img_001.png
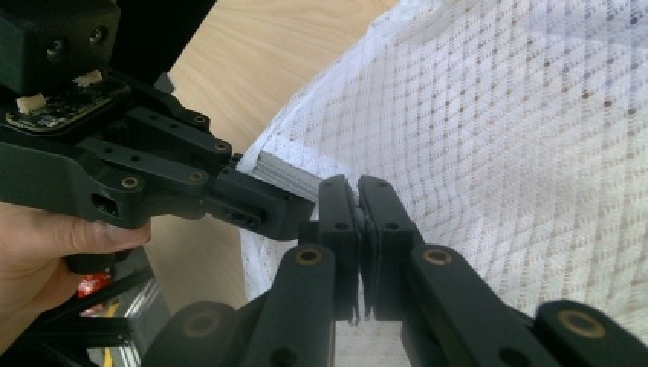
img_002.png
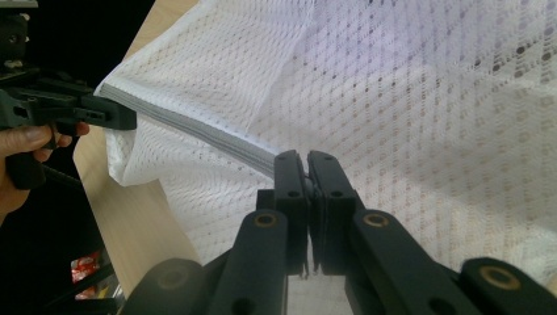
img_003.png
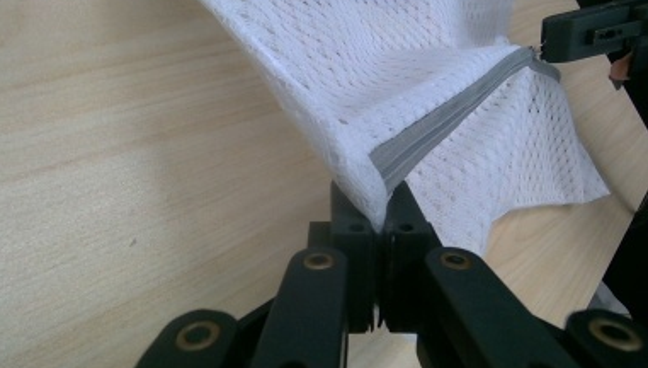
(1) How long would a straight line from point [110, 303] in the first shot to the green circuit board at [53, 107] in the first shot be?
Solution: 189.1 centimeters
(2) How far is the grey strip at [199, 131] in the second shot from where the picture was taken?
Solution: 17.7 centimeters
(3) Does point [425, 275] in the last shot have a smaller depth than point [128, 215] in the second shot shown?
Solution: Yes
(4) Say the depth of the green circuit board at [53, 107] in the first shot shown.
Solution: 9.8 centimeters
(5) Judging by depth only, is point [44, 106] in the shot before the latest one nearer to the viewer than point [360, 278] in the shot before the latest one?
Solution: No
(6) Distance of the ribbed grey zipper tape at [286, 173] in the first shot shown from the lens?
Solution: 11.8 centimeters
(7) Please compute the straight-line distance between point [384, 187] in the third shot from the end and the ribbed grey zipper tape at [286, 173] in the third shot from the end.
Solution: 4.0 centimeters
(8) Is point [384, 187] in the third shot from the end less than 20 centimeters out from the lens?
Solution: Yes
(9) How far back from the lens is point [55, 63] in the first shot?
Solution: 9.3 centimeters
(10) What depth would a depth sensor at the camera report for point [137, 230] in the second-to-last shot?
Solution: 26.5 centimeters
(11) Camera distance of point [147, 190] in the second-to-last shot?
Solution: 27.4 centimeters
